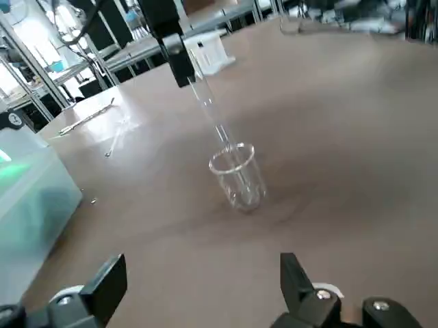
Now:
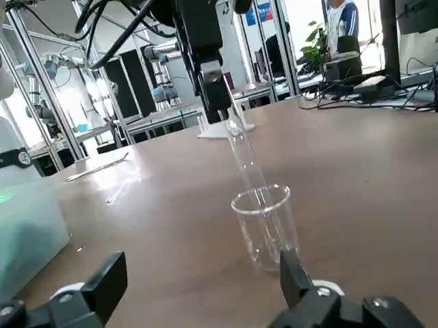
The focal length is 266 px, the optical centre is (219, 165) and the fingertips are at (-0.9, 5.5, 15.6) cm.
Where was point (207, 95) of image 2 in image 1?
[172, 64]
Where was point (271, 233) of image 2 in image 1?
[244, 182]
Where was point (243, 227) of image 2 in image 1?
[221, 181]
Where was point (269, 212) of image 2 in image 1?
[240, 169]
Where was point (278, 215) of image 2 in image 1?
[247, 169]
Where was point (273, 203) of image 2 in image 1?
[242, 162]
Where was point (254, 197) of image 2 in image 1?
[228, 156]
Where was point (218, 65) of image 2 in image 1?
[178, 36]
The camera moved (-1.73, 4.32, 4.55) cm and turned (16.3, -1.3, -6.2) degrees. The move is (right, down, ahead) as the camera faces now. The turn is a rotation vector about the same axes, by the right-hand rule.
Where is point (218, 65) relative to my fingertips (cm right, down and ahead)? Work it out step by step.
Same point in image 1: (178, 36)
Lens distortion: small
Corrected for the turn = (178, 36) rotated by (-16.3, 1.3, 6.2) degrees = (197, 117)
Parallax in y = 117 − 65 = 52 px
Pixels from centre = 117 − 165 = -48 px
Depth = (focal length × move down − pixels from centre × move ahead) / parallax = (266 × 4.32 − (-48) × 4.55) / 52 = (1149.12 − (-218.4)) / 52 = 1367.52 / 52 = 26.3 cm
Right of the camera = (x − centre x) × depth / focal length = (218 − 219) × 26.3 / 266 = -0.1 cm
Down from the camera = (y − centre y) × depth / focal length = (65 − 165) × 26.3 / 266 = -9.9 cm
Offset = (right, down, depth) − fingertips = (-0.1, -9.9, 26.3) − (-0.9, 5.5, 15.6) = (0.8, -15.4, 10.7) cm
Is that point where the fingertips would close? no
